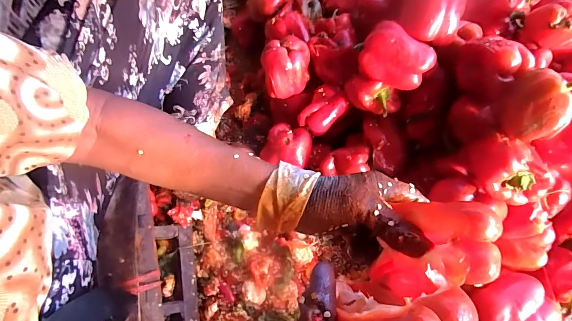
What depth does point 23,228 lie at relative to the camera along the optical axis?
0.806 feet

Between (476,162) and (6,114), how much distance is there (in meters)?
0.51

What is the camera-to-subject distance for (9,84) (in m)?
0.22

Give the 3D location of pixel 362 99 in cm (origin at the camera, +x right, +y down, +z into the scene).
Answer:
(12.9, -10.3, 55.5)

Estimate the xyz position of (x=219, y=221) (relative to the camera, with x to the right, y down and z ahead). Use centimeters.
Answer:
(-13.3, 12.4, 66.4)

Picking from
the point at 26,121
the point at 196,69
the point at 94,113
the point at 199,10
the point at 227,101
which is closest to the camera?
the point at 26,121

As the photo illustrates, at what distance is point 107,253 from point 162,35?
28.5 cm

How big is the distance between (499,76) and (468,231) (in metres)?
0.34

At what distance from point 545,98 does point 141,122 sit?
475mm

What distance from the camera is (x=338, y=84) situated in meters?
0.63

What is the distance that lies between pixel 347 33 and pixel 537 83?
0.983 ft

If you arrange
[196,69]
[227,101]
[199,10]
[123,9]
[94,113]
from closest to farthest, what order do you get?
[94,113] → [123,9] → [199,10] → [196,69] → [227,101]

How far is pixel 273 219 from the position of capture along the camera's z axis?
298mm

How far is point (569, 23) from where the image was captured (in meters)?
0.48

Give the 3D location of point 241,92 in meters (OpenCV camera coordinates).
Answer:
(-0.102, -0.157, 0.754)

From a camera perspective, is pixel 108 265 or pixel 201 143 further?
pixel 108 265

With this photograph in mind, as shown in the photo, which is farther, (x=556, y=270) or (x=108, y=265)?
(x=556, y=270)

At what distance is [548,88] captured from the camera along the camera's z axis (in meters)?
0.41

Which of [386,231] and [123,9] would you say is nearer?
[386,231]

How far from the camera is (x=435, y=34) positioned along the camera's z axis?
1.636ft

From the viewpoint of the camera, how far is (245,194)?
30.4cm

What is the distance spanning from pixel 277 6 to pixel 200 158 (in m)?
0.54

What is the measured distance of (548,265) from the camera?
499 millimetres
